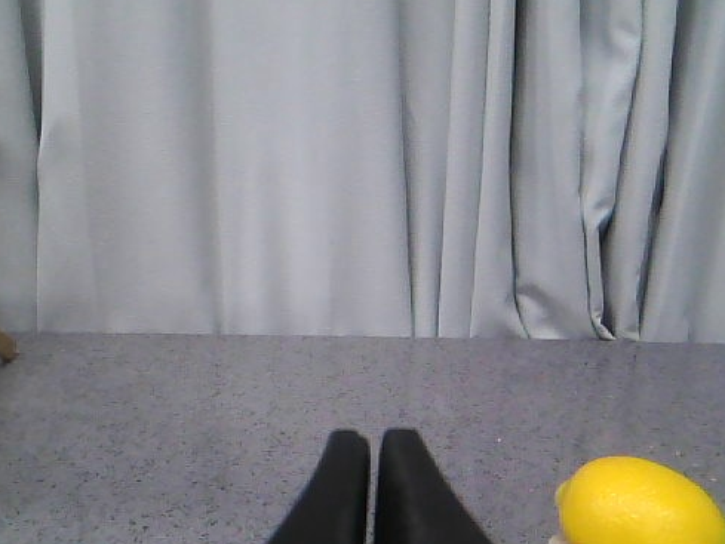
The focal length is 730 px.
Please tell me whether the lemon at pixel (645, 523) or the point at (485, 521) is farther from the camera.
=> The point at (485, 521) is further.
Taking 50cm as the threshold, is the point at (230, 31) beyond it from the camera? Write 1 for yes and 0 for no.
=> 1
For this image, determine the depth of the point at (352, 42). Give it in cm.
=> Approximately 66.7cm.
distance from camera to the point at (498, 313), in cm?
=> Its depth is about 74.2cm.
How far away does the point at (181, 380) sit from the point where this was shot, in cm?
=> About 65.2cm from the camera.
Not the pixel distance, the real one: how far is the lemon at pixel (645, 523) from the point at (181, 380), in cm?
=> Estimated: 41.8cm.
